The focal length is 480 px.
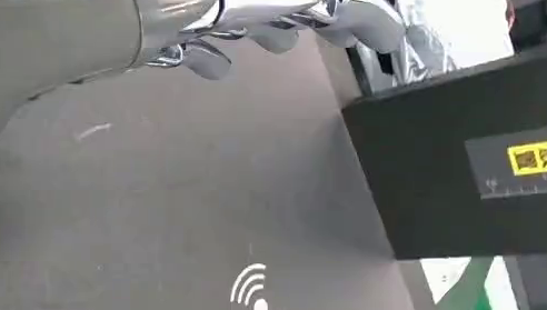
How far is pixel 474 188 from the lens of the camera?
1.129 ft

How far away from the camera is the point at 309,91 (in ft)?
1.190

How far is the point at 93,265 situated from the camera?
20.7 centimetres

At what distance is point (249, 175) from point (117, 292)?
11.0 centimetres

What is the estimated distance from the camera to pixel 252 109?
1.014ft

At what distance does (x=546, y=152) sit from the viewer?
0.307m

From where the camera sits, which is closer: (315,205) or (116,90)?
(116,90)

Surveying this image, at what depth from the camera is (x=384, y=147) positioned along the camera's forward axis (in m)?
0.375

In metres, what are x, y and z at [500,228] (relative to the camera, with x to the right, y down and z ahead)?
(0.167, 0.054, 0.343)

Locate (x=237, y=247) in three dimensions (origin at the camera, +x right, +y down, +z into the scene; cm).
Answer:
(-2.1, 5.3, 27.5)

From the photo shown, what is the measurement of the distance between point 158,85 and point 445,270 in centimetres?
35.1

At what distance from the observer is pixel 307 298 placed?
313 mm

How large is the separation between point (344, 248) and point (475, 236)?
10.1cm

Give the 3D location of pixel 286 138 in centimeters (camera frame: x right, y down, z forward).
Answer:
(0.9, -1.1, 32.9)

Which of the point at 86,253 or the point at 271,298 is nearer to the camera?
the point at 86,253

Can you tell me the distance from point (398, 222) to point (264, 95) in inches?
6.49

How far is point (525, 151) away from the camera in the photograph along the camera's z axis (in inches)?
12.38

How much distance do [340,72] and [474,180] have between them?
0.140 meters

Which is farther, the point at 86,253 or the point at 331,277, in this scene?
the point at 331,277

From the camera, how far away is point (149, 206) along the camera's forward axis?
235mm

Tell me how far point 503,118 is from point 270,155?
6.22 inches
